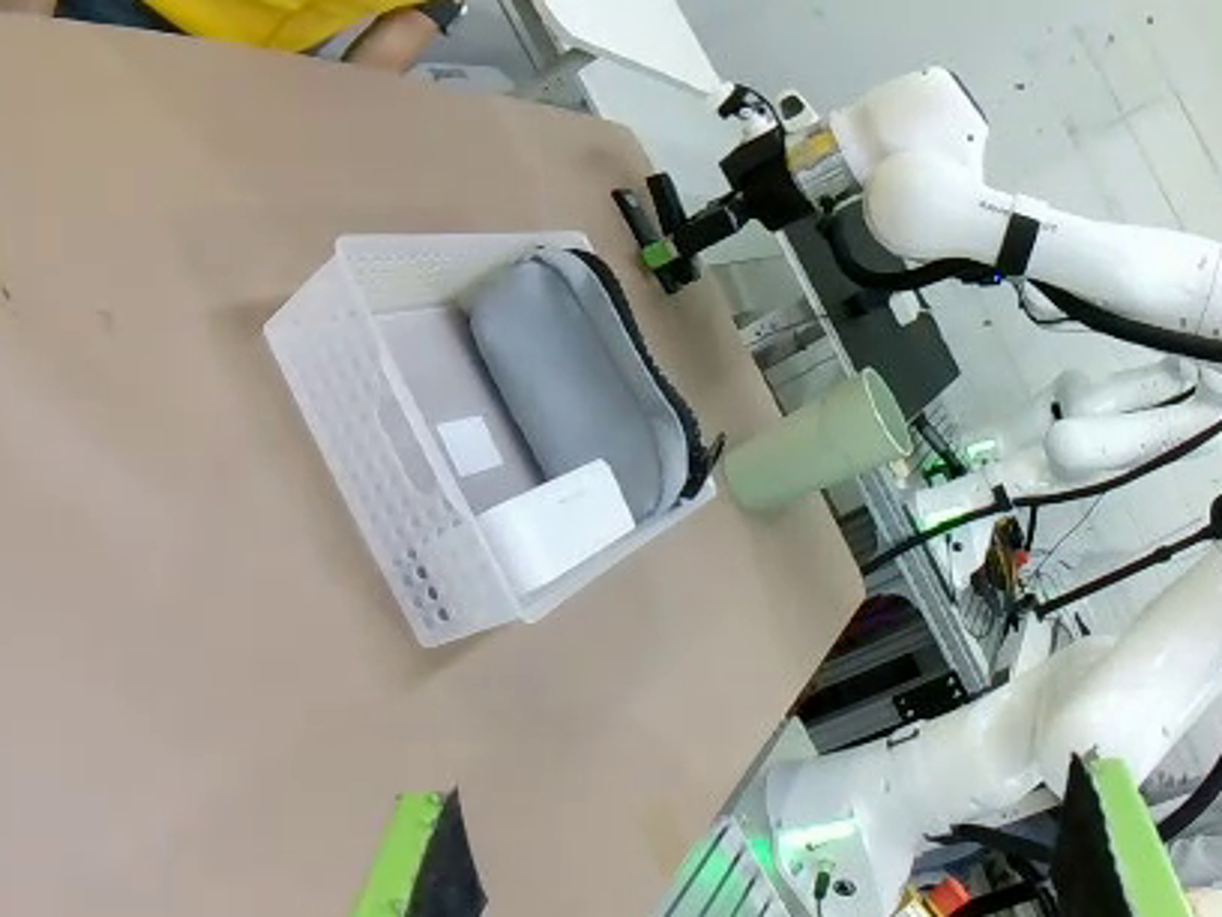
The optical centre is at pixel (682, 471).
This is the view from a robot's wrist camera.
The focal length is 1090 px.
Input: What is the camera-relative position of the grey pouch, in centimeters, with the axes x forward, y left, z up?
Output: (70.1, 6.3, 5.0)
